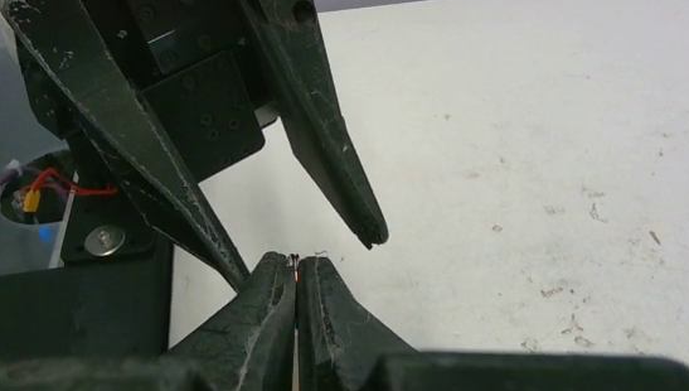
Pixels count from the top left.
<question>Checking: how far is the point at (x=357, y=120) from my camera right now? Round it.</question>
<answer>0.51 m</answer>
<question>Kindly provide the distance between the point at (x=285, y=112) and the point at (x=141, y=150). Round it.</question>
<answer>0.06 m</answer>
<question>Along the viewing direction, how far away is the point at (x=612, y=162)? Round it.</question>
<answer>0.46 m</answer>
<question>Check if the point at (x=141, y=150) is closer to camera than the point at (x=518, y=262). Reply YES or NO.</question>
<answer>YES</answer>
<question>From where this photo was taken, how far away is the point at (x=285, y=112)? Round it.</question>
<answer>0.21 m</answer>
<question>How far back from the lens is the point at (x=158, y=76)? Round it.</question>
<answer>0.19 m</answer>
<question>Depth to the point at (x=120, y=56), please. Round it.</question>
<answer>0.19 m</answer>
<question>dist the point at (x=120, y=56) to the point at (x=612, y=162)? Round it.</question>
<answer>0.40 m</answer>
